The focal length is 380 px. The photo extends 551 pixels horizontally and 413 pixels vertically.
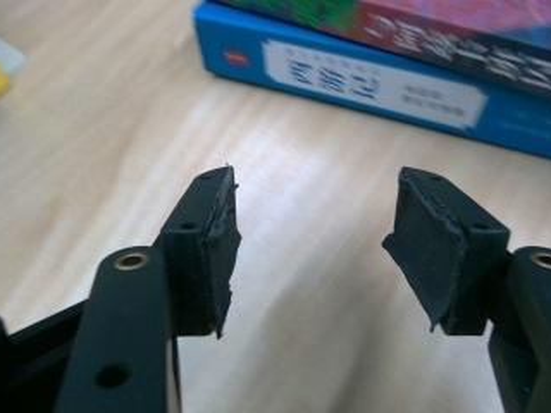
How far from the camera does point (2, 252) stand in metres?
0.15

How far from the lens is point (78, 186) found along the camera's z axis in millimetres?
162

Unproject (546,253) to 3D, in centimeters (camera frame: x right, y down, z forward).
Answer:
(5.2, 0.9, 6.9)

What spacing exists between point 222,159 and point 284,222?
0.04 metres

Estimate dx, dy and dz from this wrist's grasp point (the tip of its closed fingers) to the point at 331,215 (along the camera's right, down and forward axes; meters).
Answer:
(0.006, 0.001, 0.024)

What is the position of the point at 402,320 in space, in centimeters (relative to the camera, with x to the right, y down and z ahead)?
(3.9, 3.5, 11.3)

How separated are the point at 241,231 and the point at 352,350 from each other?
0.06 meters

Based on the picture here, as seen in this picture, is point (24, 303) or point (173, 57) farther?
point (173, 57)

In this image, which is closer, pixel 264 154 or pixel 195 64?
pixel 264 154

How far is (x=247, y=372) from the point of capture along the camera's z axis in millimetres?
113

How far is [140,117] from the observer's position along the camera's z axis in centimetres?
17.7

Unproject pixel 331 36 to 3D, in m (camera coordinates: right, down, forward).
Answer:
(0.021, -0.062, 0.136)

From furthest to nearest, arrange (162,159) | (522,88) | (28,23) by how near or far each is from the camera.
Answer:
(28,23) → (162,159) → (522,88)

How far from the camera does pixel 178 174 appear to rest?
0.512 feet

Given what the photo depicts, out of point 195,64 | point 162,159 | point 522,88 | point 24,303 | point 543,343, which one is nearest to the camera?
point 543,343

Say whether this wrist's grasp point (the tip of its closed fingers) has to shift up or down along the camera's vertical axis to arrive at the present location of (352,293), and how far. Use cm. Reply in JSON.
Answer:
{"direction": "down", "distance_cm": 2.6}

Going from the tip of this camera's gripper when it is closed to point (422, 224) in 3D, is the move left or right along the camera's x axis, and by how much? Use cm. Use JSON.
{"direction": "right", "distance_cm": 2.1}

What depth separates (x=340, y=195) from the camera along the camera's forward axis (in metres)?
0.14

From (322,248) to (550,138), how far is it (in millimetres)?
86

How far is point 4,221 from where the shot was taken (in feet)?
0.52

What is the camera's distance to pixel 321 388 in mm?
108

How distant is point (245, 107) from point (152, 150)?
0.04 metres

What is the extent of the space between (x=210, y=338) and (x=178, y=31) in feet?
0.55

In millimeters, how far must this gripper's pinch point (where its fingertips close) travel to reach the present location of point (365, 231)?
26

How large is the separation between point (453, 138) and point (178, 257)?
0.12m

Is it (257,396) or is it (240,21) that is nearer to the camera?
(257,396)

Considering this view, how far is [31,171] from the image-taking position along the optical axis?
17.1 cm
